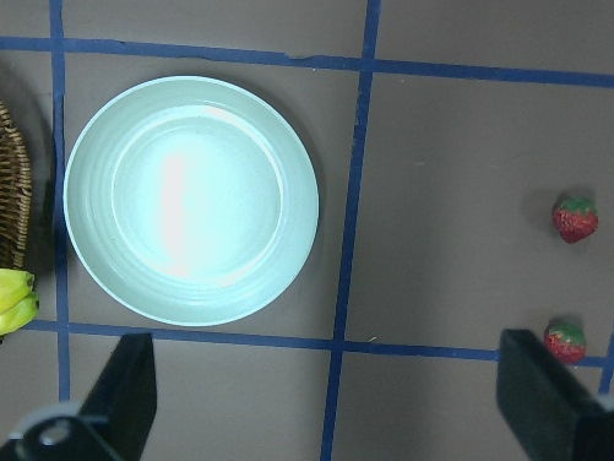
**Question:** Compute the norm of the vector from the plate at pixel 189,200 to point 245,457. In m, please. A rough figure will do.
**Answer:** It comes to 0.25 metres.

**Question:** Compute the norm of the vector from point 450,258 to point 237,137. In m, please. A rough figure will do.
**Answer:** It comes to 0.20 metres.

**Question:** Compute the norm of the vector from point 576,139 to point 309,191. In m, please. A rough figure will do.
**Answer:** It comes to 0.22 metres.

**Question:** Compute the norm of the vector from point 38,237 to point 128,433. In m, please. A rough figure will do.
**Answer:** It comes to 0.40 metres.

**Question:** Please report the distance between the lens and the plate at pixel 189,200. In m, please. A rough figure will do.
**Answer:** It's 0.46 metres away.

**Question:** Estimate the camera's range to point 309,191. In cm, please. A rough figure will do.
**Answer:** Around 44 centimetres.

